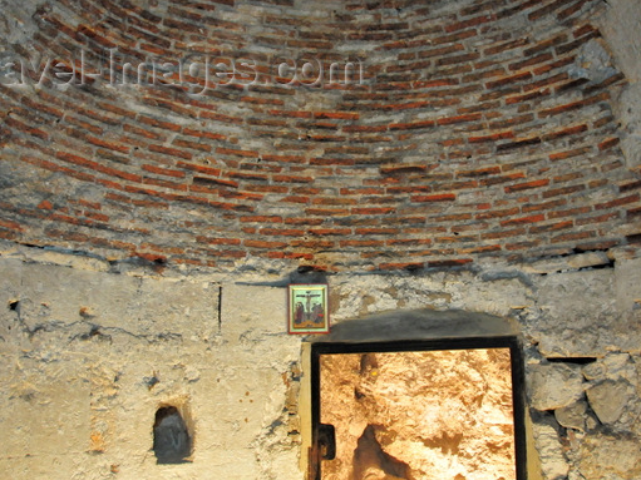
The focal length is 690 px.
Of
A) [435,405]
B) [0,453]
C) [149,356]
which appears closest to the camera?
[0,453]

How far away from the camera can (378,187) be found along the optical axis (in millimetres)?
4810

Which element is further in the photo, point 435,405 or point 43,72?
point 435,405

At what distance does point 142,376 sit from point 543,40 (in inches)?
130

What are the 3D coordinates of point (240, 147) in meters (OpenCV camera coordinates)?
(-0.55, -0.63, 4.74)

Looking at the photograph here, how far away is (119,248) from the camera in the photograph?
14.6 feet

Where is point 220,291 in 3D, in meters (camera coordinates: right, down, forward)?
(-0.68, 0.35, 4.69)

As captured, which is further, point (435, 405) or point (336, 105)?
point (435, 405)

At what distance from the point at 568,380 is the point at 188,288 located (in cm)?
249

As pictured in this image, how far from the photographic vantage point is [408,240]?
15.7 ft

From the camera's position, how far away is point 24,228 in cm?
405

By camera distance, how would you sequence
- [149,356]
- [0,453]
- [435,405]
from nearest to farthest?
[0,453] < [149,356] < [435,405]

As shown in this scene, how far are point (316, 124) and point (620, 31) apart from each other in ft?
6.45

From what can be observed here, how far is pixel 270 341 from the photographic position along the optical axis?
4.70m

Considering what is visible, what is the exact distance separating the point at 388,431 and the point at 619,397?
10.9 ft

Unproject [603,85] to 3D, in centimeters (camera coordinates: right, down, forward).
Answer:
(171, -93, 422)

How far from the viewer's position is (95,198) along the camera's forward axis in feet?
14.3

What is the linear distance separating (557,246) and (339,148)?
159 cm

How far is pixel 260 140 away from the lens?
188 inches

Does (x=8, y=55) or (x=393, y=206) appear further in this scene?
(x=393, y=206)

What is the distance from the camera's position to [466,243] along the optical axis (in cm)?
469

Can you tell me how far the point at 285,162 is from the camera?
481 centimetres

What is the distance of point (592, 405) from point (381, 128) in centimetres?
224
